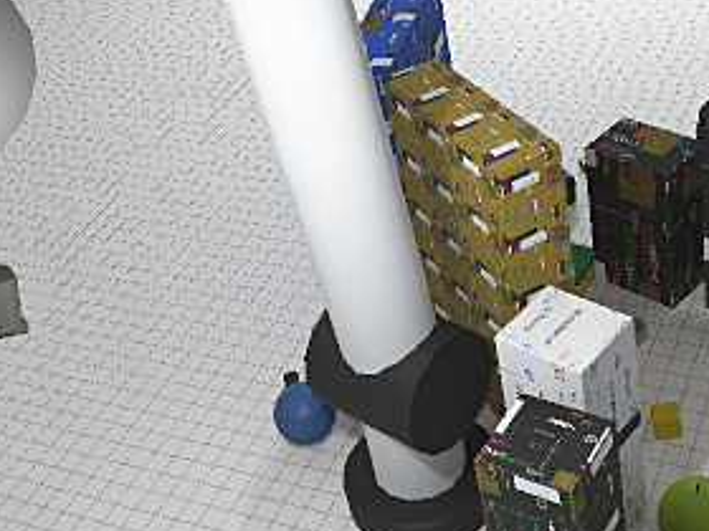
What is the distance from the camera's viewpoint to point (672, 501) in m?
0.916

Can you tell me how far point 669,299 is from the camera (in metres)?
1.158

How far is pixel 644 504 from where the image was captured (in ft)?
3.184

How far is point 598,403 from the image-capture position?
0.855 m
